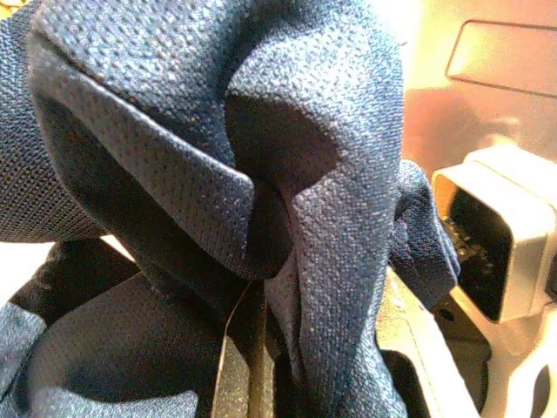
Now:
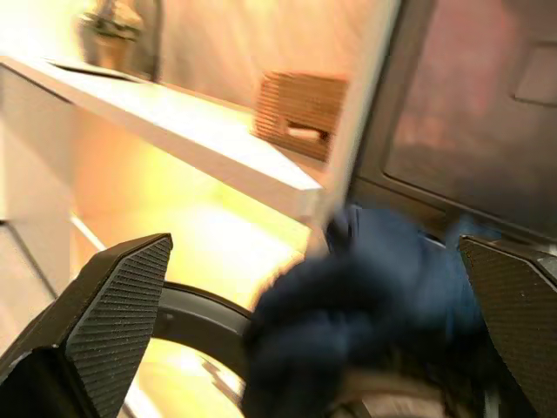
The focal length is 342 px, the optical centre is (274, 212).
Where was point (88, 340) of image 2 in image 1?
on the gripper
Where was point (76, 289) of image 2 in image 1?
on the gripper
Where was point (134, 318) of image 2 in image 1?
on the gripper
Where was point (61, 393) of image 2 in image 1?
on the gripper
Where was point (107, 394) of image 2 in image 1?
on the gripper
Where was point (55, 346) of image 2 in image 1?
on the gripper
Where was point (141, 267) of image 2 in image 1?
on the gripper
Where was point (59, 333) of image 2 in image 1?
on the gripper
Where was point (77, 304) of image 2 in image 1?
on the gripper
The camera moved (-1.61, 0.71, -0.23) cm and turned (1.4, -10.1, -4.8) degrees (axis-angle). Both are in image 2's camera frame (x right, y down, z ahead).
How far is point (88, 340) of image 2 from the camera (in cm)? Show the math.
Same point in image 1: it moves with the camera, so can't triangulate
Depth ≈ 6.7 cm
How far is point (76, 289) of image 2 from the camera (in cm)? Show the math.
Same point in image 1: it moves with the camera, so can't triangulate
Depth ≈ 7.6 cm
